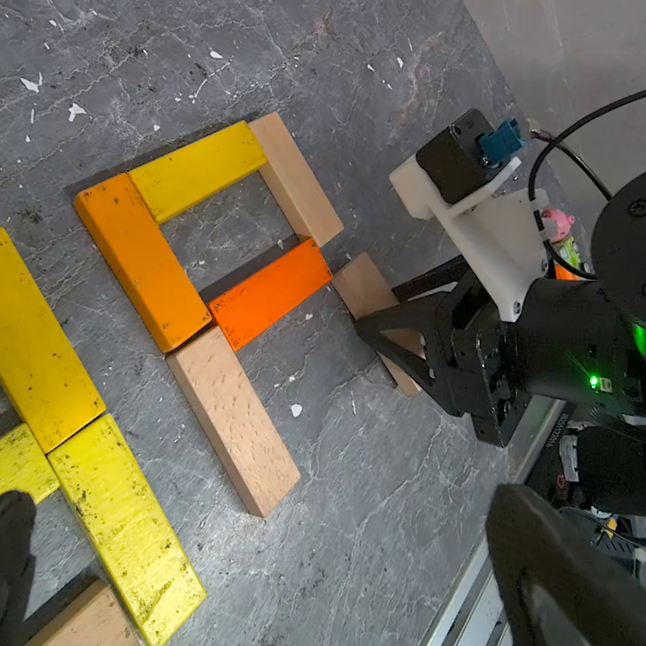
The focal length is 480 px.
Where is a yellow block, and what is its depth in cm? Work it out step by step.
Location: (106, 489)
Endpoints: (77, 434), (179, 626)
Apparent size = sqrt((179 - 77)^2 + (626 - 434)^2) = 217 px
Real size: about 8.9 cm
Depth = focal length * real size / apparent size = 480 * 8.9 / 217 = 19.7 cm
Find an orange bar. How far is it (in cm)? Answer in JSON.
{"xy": [254, 305], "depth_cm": 27.1}
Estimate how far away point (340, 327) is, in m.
0.320
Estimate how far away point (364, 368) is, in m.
0.320
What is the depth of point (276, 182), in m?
0.311
